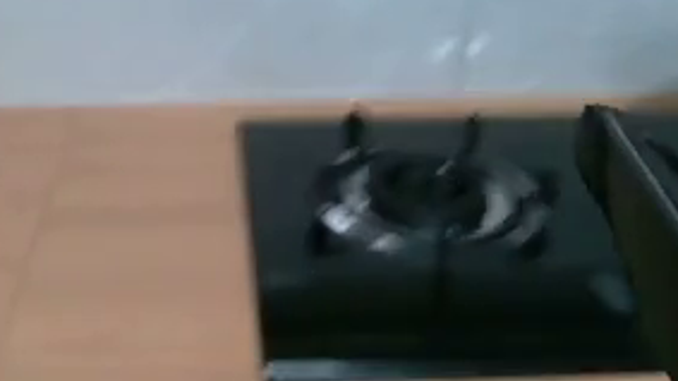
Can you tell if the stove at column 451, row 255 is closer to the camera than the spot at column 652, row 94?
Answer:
Yes.
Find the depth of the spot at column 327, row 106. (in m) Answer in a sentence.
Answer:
The spot at column 327, row 106 lies at roughly 0.962 metres from the camera.
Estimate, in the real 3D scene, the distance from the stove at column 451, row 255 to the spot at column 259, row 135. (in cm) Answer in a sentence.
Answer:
The direct distance between the stove at column 451, row 255 and the spot at column 259, row 135 works out to 27.9 centimetres.
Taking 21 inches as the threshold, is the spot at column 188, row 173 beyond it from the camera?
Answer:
Yes.
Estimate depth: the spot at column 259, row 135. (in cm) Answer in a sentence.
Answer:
The distance between the lens and the spot at column 259, row 135 is 86.8 centimetres.
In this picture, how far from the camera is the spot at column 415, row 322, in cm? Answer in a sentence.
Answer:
Seen from the camera, the spot at column 415, row 322 lies at a depth of 61.5 centimetres.
